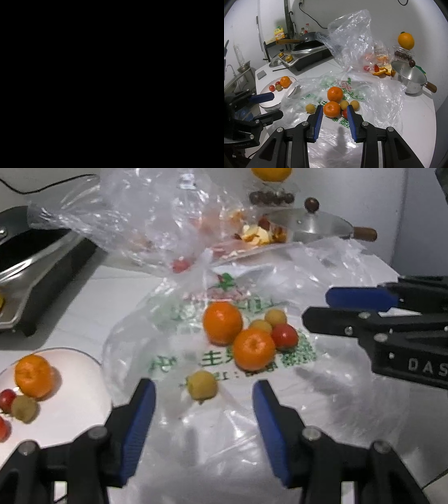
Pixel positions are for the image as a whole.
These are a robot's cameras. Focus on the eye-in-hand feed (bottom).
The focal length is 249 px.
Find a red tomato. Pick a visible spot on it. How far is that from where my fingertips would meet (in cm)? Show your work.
Where the fingertips would meet: pixel (201, 388), depth ≈ 13.1 cm
Red tomato: pixel (284, 335), depth ≈ 24.4 cm
Forward = object depth − fingertip depth = 24.4 − 13.1 = 11.3 cm
Right of the fingertips ≈ 8.4 cm
Down from the fingertips ≈ -2.3 cm
Straight-line distance = √(forward² + right² + down²) = √(11.3² + 8.4² + (-2.3)²) = 14.3 cm
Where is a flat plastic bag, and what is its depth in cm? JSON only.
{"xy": [244, 426], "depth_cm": 18.8}
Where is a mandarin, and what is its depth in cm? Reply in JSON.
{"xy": [33, 376], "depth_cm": 19.8}
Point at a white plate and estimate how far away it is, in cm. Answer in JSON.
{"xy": [74, 418], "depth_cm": 19.8}
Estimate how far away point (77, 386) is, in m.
0.227
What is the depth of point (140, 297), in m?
0.365
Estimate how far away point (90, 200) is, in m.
0.440
